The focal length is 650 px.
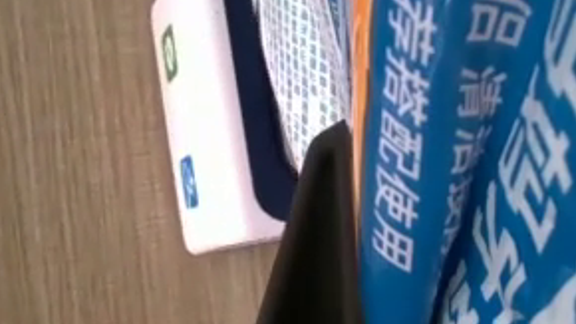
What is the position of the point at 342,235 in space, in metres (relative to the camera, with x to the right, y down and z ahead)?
(0.008, 0.010, 0.086)

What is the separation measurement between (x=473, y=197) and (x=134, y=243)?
0.187 meters

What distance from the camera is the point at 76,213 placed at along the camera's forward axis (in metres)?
0.232

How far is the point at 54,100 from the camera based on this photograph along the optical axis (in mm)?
236

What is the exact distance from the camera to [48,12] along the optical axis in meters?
0.240

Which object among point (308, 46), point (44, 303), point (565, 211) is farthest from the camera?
point (44, 303)

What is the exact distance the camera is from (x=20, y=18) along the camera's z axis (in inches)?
9.36

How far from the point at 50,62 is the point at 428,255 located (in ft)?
0.662

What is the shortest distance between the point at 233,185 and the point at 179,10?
6.2 cm

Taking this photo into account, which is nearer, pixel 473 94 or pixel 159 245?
pixel 473 94

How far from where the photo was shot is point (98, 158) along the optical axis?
0.237 metres

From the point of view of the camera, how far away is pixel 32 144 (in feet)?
0.761

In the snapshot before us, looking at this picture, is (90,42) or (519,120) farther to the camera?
(90,42)

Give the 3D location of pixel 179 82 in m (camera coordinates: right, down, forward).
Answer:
(-0.035, -0.026, 0.220)

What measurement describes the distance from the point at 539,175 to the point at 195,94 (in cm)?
16.3

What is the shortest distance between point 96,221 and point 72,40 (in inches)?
2.60

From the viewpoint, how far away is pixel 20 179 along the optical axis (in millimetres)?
229

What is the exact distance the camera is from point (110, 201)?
0.775 feet

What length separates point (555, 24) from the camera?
0.172ft

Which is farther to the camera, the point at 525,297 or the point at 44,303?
the point at 44,303

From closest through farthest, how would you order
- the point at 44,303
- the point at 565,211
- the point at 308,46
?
the point at 565,211, the point at 308,46, the point at 44,303

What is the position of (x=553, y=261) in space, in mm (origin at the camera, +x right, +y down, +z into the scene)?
(24, 9, 56)
